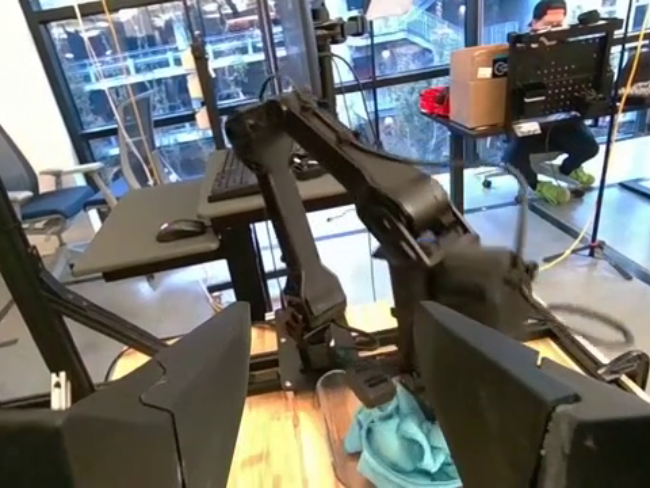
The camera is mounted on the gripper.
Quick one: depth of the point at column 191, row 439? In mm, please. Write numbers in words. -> Sixty-three millimetres
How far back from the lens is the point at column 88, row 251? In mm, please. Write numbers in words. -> One thousand one hundred three millimetres
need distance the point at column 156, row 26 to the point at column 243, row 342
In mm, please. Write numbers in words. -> Three thousand seven hundred fifty-five millimetres
